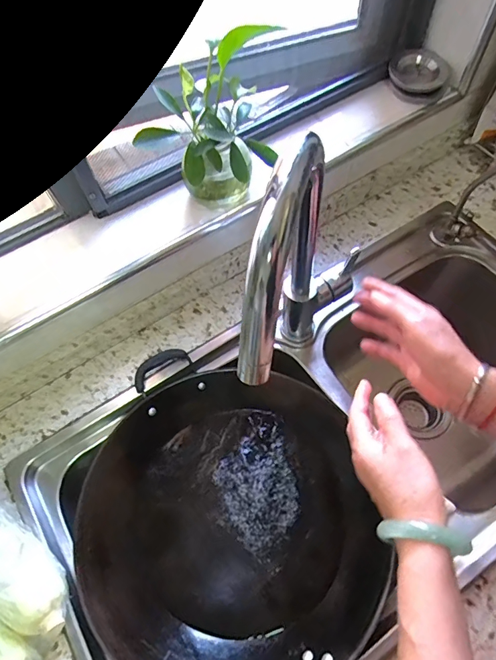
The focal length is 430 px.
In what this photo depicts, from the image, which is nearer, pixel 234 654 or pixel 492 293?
pixel 234 654

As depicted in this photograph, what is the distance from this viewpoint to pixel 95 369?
1.924ft

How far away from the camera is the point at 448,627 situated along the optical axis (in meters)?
0.28

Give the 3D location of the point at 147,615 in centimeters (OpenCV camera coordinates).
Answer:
(-11.0, 31.4, 47.2)

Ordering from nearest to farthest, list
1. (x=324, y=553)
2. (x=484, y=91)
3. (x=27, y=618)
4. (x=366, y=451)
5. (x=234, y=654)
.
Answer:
1. (x=366, y=451)
2. (x=27, y=618)
3. (x=234, y=654)
4. (x=324, y=553)
5. (x=484, y=91)

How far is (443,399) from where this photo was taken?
0.39 metres

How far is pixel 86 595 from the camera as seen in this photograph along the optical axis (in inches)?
17.92

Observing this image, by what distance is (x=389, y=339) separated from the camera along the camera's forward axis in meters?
0.47

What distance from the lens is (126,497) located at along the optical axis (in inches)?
20.67

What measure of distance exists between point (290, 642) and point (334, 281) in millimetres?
408

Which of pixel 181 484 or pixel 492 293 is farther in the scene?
pixel 492 293

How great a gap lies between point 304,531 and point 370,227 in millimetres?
448

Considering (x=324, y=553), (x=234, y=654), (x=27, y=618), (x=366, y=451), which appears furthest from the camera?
(x=324, y=553)

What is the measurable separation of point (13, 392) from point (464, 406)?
0.52 m

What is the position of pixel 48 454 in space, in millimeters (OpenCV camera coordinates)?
(-246, 154, 531)

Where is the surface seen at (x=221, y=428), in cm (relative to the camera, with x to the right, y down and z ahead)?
(-3.5, 13.1, 57.2)

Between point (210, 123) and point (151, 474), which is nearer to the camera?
point (210, 123)

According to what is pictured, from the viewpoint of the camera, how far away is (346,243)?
0.66m

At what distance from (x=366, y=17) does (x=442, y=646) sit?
29.75 inches

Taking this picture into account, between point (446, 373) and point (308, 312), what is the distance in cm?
20.8

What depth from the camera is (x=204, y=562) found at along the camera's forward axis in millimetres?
516

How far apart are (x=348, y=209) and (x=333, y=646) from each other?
1.878 feet

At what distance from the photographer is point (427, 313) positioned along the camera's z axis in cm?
40.2
